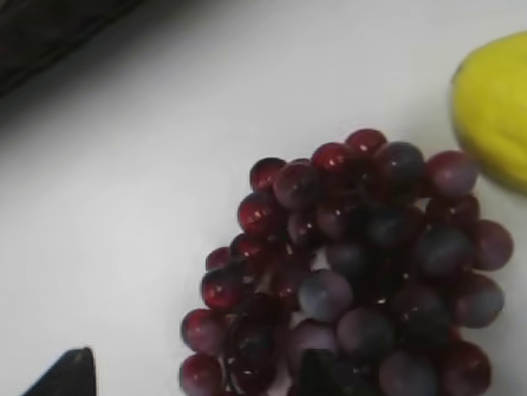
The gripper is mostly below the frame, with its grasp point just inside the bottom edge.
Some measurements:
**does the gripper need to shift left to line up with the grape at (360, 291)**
No

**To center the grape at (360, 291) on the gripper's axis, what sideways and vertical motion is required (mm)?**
65 to the right, then 27 down

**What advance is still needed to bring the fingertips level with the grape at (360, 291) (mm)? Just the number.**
104

